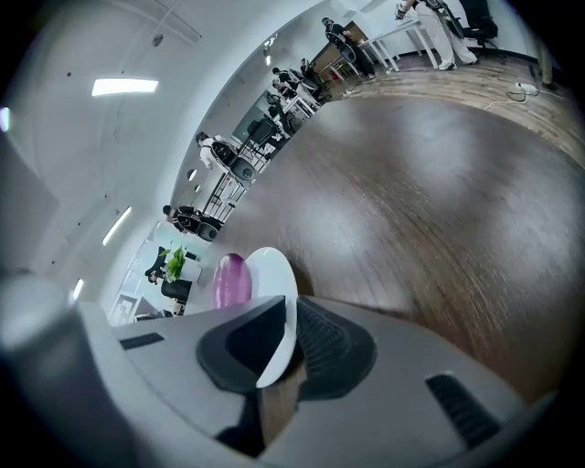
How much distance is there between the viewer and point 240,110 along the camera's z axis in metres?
4.089

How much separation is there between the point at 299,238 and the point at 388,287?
0.102 meters

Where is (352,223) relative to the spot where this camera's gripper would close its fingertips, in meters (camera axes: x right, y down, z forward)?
(0.059, -0.059, 0.004)

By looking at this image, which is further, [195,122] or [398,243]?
[195,122]

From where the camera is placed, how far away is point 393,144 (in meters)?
0.107

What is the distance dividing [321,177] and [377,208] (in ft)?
0.333

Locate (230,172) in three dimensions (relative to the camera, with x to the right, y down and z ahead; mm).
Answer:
(-945, -916, 1974)

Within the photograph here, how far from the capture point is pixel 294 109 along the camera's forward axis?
379.6 cm

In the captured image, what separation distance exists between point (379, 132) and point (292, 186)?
152mm

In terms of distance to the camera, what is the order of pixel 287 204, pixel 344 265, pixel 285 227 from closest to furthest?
pixel 344 265
pixel 285 227
pixel 287 204

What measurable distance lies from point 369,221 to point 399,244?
0.030m

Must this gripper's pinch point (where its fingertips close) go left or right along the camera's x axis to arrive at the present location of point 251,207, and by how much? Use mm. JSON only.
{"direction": "left", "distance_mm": 102}

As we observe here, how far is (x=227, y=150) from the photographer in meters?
1.821

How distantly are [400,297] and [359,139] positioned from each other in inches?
7.26

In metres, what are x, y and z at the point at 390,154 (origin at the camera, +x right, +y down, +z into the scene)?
(0.095, -0.073, 0.106)

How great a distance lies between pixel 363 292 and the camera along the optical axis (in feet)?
0.259

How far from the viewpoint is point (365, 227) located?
0.328ft

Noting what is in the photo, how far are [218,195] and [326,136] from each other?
14.865 feet

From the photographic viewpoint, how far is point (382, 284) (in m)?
0.072

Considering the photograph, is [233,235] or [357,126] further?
[233,235]

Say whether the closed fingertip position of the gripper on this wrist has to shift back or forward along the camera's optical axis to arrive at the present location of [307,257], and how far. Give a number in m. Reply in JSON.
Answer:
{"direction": "forward", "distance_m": 0.026}

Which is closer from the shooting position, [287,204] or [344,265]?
[344,265]

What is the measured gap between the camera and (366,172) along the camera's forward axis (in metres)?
0.121

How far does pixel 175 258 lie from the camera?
0.552 meters

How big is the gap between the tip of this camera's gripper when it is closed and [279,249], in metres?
0.076

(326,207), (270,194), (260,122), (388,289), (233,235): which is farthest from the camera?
(260,122)

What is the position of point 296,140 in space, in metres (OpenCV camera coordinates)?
(0.016, -0.270, 0.369)
